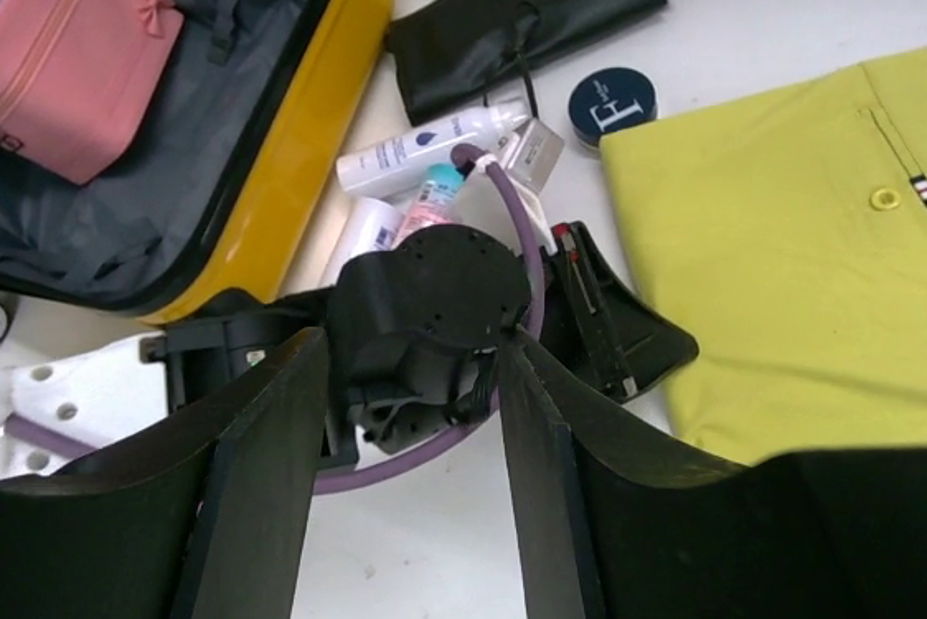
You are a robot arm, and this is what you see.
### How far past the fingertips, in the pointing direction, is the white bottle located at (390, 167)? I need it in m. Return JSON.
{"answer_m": 0.301}

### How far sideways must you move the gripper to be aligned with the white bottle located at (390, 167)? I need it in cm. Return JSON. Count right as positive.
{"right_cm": -2.9}

